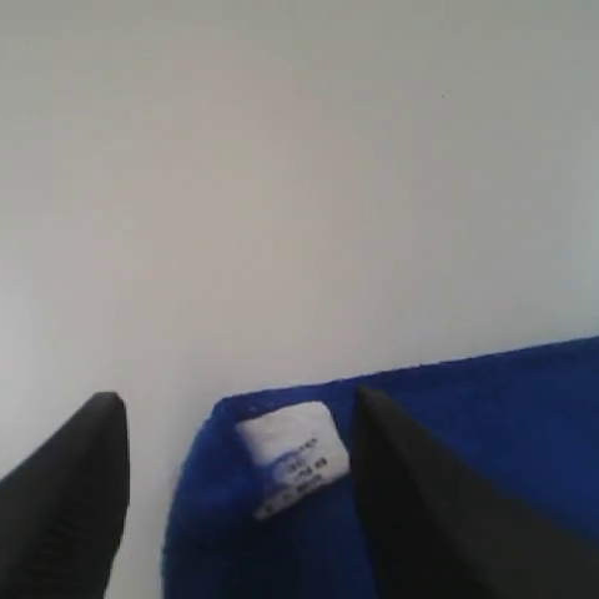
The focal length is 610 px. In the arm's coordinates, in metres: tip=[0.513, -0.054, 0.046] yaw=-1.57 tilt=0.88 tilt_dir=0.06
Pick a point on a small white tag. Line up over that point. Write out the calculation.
Small white tag: at (295, 442)
Where the gripper would land: (247, 477)
Error right in the picture: about 0.012 m
Error up in the picture: about 0.008 m
Picture right, in the arm's axes = (cos(yaw), sin(yaw)) = (cos(-1.57), sin(-1.57)) = (0.001, -1.000)
Picture up, in the arm's axes = (-sin(yaw), cos(yaw)) = (1.000, 0.001)
Move = error right * picture right + error up * picture up = 0.012 * (0.001, -1.000) + 0.008 * (1.000, 0.001) = (0.008, -0.012) m
Goal = tip + move = (0.513, -0.054) + (0.008, -0.012) = (0.521, -0.066) m
Length of the move = sqrt(0.008^2 + (-0.012)^2) = 0.014 m
Lined up before moving (within 0.02 m)? 0.014 < 0.02, so yes
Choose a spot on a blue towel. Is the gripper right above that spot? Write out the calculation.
Blue towel: at (538, 417)
Where the gripper would land: (247, 477)
Error right in the picture: about 0.075 m
Error up in the picture: about 0.015 m
Picture right, in the arm's axes = (cos(yaw), sin(yaw)) = (cos(-1.57), sin(-1.57)) = (0.001, -1.000)
Picture up, in the arm's axes = (-sin(yaw), cos(yaw)) = (1.000, 0.001)
Move = error right * picture right + error up * picture up = 0.075 * (0.001, -1.000) + 0.015 * (1.000, 0.001) = (0.015, -0.075) m
Goal = tip + move = (0.513, -0.054) + (0.015, -0.075) = (0.528, -0.129) m
Length of the move = sqrt(0.015^2 + (-0.075)^2) = 0.076 m
Lined up (within 0.02 m)? 0.076 >= 0.02, so no
